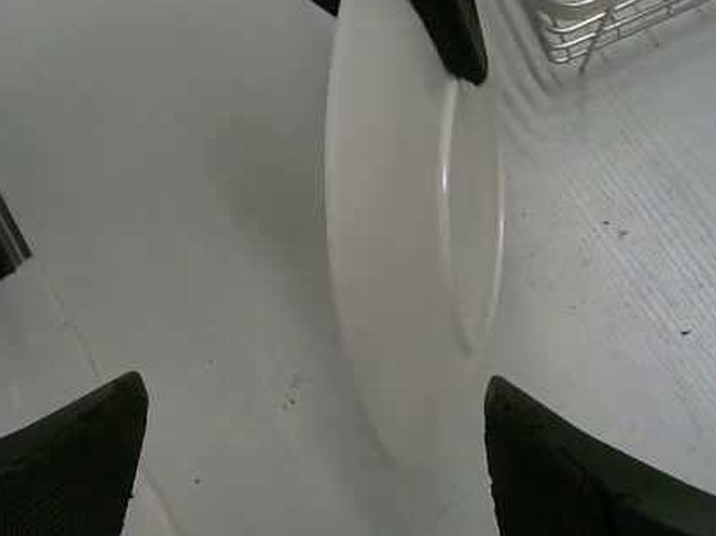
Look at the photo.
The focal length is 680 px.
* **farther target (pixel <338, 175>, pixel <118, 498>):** Pixel <338, 175>.
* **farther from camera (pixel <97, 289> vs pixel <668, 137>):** Pixel <97, 289>.
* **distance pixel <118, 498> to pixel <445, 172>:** 11.9cm.
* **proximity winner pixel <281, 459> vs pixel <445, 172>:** Pixel <445, 172>.
